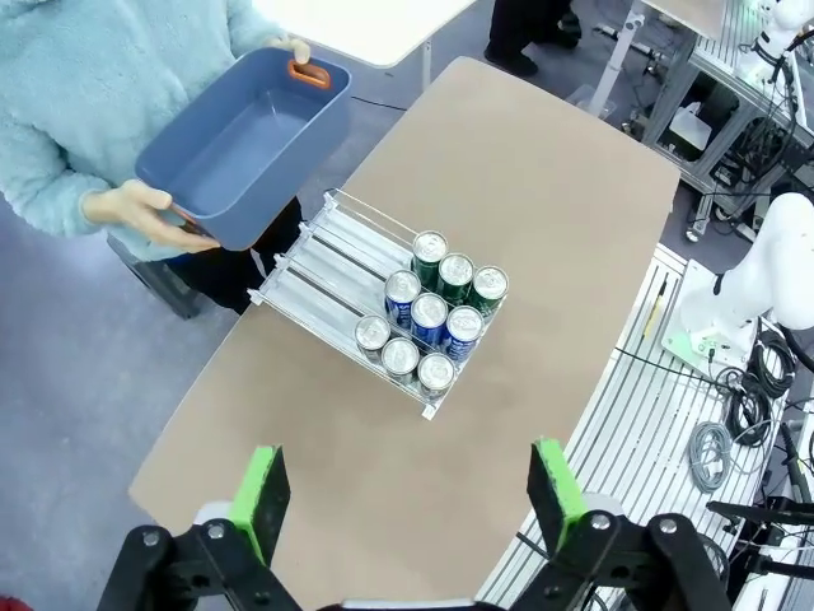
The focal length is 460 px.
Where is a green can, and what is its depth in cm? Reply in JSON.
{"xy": [455, 270], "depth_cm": 65.6}
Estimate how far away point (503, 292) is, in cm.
64.7
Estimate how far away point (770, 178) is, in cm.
153.5
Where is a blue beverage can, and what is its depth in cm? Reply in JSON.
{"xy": [464, 323], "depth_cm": 62.9}
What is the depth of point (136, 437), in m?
1.545
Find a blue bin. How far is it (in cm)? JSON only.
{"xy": [242, 149], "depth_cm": 62.3}
